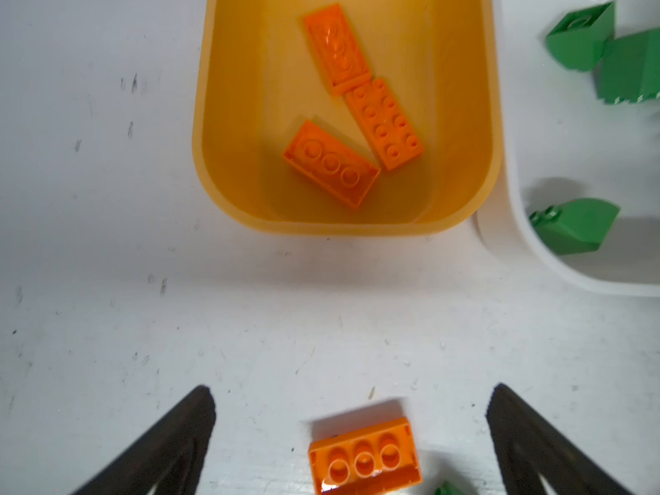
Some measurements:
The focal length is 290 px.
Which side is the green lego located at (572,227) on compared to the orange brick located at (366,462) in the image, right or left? right
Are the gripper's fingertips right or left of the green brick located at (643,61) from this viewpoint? left
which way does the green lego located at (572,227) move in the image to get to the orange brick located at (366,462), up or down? down
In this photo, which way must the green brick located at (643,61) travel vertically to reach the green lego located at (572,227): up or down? down
